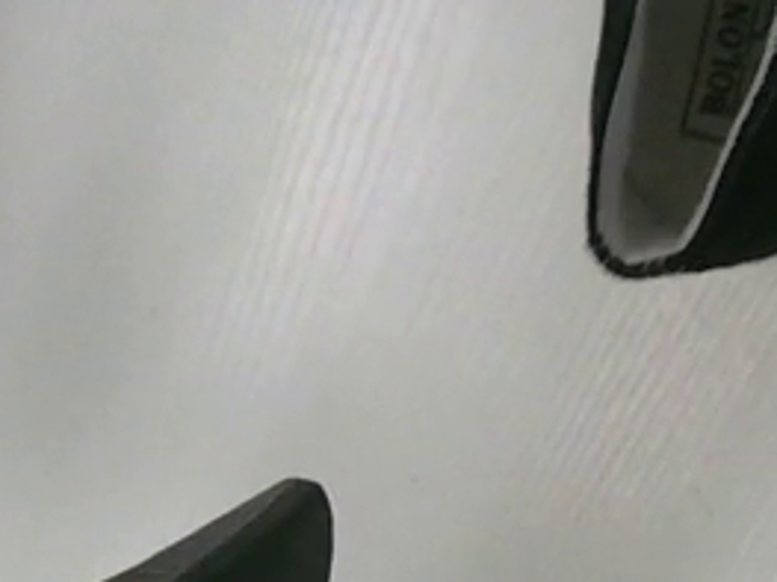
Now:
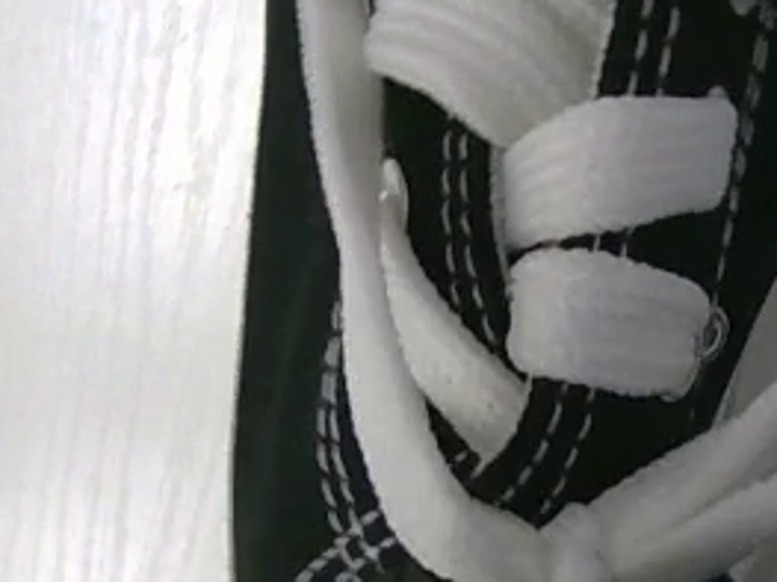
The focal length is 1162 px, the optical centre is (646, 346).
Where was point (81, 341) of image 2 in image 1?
out of view
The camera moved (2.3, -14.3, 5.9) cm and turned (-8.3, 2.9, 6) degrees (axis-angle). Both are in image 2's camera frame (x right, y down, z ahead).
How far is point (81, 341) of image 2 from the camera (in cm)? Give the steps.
Match in image 1: out of view, so can't triangulate
Depth by eye ≈ 20.8 cm
